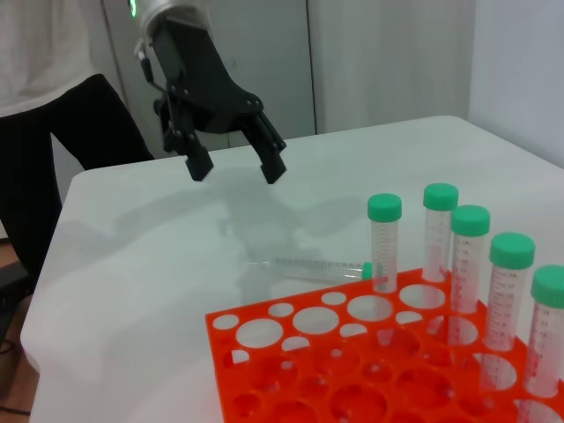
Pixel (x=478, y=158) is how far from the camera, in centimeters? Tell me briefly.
Around 76.5 centimeters.
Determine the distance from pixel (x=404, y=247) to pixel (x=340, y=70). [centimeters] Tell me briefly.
Just about 141.3 centimeters.
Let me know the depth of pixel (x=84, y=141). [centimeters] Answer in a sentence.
It's roughly 138.2 centimeters from the lens.
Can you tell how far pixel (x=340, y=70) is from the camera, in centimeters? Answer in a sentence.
Its depth is about 186.2 centimeters.
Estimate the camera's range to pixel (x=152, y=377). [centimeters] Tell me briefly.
Around 40.4 centimeters.
